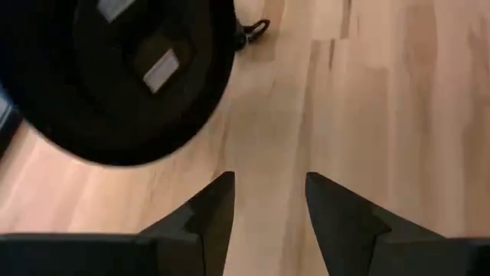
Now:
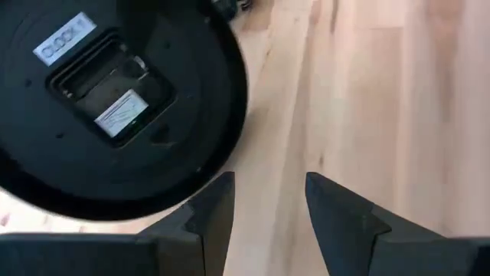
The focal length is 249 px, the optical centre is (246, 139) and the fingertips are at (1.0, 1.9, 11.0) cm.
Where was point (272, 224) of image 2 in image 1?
[284, 225]
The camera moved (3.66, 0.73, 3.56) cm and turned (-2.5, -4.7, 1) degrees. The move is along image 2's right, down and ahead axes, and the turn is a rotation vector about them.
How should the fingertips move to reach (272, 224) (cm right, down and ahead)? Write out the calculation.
In image 1: (284, 225)
Lens distortion: small
Without the rotation = (284, 225) rotated by (2.5, 4.7, -1) degrees = (306, 213)
Parallax in x = 306 - 272 = 34 px
Pixels from centre = 306 - 246 = 60 px
Depth = (focal length · move right - pixels from centre · move ahead) / parallax = (249 · 3.66 - 60 · 3.56) / 34 = (911.34 - 213.6) / 34 = 697.74 / 34 = 20.5 cm
Right of the camera = (x - centre x) · depth / focal length = (272 - 246) · 20.5 / 249 = 2.1 cm
Down from the camera = (y - centre y) · depth / focal length = (224 - 139) · 20.5 / 249 = 7.0 cm
From the fingertips = (right, down, depth) - fingertips = (2.1, 7.0, 20.5) - (1.0, 1.9, 11.0) = (1.1, 5.1, 9.5) cm
Between the fingers? no
